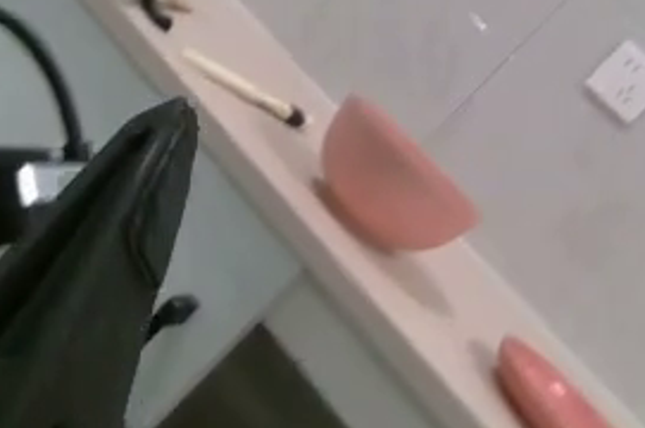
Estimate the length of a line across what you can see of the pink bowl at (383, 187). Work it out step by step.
Real size ≈ 11.8 cm
Opposite edges: (328, 132), (441, 244)
Size in pixels = sqrt((441 - 328)^2 + (244 - 132)^2) = 159 px
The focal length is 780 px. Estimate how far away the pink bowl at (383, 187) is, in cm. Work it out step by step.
Depth = focal length * real size / size in pixels = 780 * 11.8 / 159 = 57.9 cm
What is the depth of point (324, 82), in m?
1.185
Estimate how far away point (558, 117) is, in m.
1.075
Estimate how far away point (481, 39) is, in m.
1.129
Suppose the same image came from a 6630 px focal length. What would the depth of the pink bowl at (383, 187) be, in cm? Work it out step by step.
Depth = focal length * real size / size in pixels = 6630 * 11.8 / 159 = 492.0 cm
